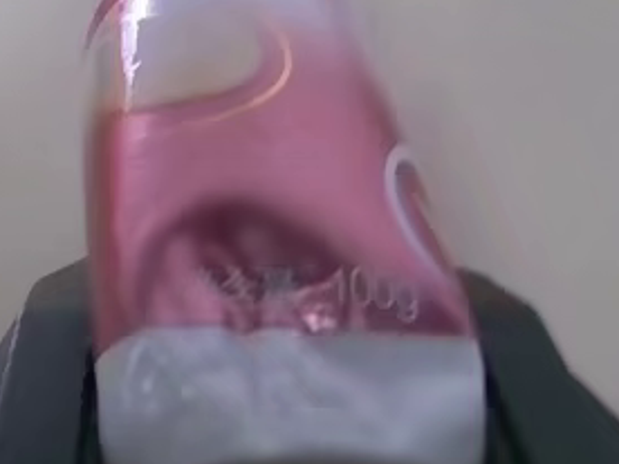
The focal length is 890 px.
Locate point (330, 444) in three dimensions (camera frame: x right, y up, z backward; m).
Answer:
(0.001, -0.014, -0.058)

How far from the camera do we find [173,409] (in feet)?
0.193

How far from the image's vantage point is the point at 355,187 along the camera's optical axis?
70mm

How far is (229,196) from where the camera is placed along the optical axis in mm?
67

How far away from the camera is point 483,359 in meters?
0.070

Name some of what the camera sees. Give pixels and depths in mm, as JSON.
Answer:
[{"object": "white tube", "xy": [236, 218], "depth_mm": 66}]

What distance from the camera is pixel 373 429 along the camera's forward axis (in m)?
0.060

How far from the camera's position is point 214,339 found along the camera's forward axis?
61 millimetres

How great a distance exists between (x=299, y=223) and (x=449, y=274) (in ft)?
0.044

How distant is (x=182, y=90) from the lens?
0.254ft

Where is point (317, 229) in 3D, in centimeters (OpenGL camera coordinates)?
(0.0, 0.0, -6.6)

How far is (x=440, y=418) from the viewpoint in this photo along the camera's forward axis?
0.206ft

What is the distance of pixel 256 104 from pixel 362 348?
0.078ft

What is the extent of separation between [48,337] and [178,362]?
1.4 centimetres
